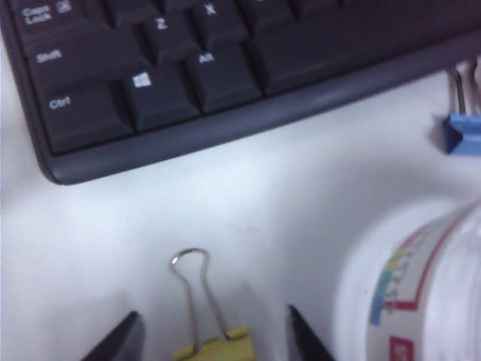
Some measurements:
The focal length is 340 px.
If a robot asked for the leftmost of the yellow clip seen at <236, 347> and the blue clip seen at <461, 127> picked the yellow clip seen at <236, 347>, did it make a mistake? No
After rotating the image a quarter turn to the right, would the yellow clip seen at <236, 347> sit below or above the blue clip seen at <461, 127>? Above
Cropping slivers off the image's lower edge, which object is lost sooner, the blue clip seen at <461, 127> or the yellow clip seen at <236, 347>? The yellow clip
